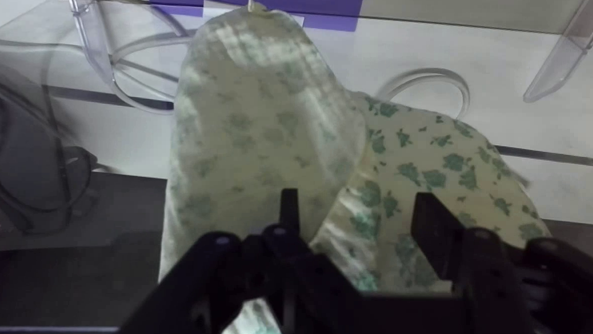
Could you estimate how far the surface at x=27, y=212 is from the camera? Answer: 564 millimeters.
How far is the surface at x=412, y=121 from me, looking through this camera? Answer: 230 millimeters.
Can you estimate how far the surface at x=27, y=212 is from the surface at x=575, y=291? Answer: 677 millimeters.
